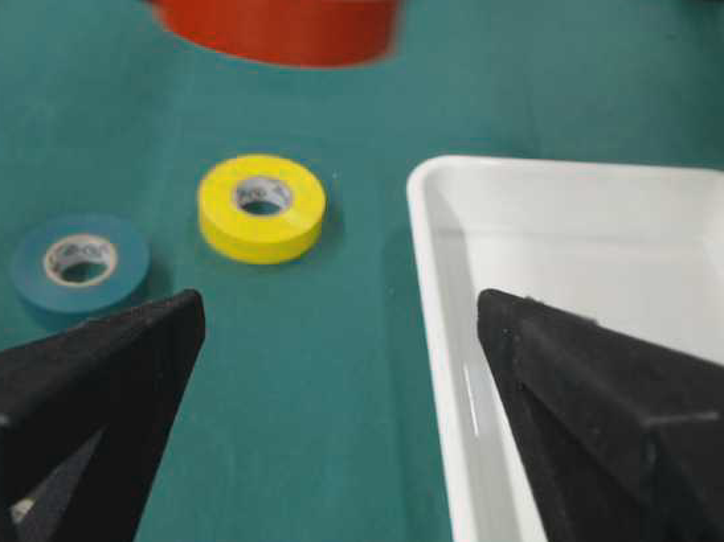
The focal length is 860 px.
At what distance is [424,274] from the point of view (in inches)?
17.24

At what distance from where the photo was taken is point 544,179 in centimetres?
50.9

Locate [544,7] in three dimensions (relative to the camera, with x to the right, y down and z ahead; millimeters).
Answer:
(152, -220, 718)

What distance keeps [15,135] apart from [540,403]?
478 mm

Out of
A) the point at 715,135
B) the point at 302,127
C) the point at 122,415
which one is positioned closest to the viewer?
the point at 122,415

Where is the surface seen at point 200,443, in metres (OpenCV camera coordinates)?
(-0.076, 0.081, 0.403)

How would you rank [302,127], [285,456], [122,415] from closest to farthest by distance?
1. [122,415]
2. [285,456]
3. [302,127]

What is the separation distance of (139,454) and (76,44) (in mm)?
536

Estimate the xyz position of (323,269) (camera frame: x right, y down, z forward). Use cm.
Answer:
(-2.2, -0.1, 48.6)

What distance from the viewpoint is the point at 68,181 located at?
0.508 metres

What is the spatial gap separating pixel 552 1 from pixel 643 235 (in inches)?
11.04

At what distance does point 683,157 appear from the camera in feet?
1.971

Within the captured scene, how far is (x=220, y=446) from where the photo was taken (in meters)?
0.403

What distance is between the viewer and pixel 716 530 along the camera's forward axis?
7.8cm

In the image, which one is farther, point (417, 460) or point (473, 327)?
point (473, 327)

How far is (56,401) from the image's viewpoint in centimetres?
9.6

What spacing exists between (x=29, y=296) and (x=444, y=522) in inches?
8.98

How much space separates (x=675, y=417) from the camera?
0.088 meters

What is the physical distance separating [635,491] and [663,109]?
1.968 ft

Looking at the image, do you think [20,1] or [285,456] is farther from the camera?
[20,1]

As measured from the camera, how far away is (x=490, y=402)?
439mm

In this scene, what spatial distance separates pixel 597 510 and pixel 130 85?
520mm

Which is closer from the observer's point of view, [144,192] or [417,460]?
[417,460]
